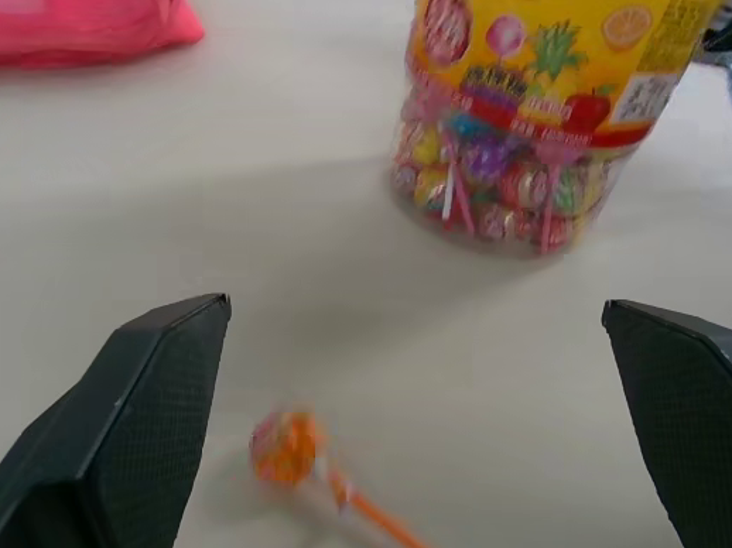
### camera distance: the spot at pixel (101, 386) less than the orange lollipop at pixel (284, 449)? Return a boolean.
True

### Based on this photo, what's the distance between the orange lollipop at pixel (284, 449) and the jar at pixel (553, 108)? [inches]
Around 6.3 in.

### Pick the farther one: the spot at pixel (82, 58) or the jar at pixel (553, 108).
That's the spot at pixel (82, 58).

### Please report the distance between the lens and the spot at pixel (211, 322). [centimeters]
Depth: 9.3 cm.

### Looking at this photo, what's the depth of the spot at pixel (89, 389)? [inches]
It's 2.6 in away.

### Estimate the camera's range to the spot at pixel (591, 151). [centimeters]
That's 22.8 cm.

